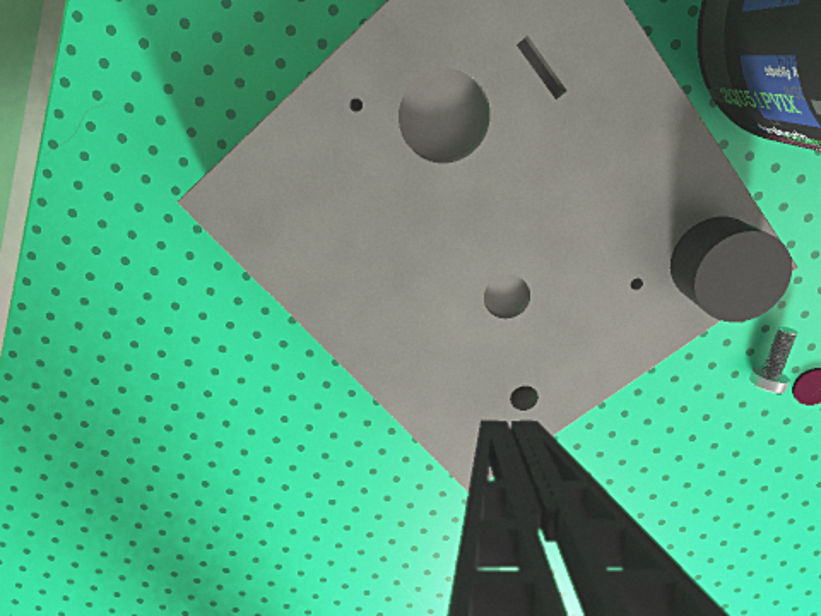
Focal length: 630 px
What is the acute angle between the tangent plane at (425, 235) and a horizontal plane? 0 degrees
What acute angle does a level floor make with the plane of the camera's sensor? 22 degrees
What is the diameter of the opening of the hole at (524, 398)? 1 centimetre
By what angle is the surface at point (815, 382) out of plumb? 89 degrees
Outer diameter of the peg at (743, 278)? 3 centimetres
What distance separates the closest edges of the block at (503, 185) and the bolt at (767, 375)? 4 centimetres
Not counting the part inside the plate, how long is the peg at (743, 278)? 2 centimetres
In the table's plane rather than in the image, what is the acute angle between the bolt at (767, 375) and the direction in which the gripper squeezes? 83 degrees
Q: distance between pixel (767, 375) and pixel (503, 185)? 16 centimetres
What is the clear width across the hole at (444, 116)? 3 centimetres
